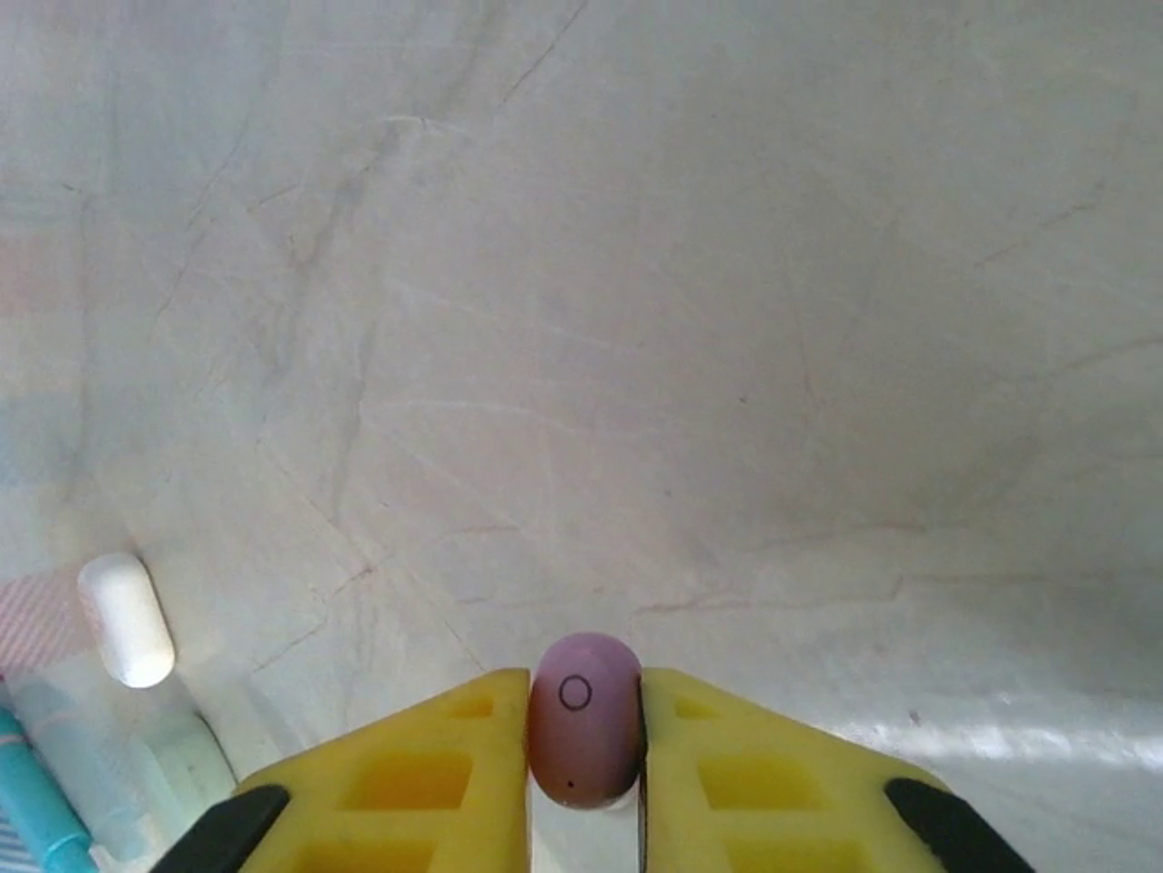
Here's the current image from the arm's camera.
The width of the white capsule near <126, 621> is 1.2 in.
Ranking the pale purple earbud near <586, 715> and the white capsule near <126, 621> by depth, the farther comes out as the white capsule.
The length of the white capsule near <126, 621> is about 2.4 in.
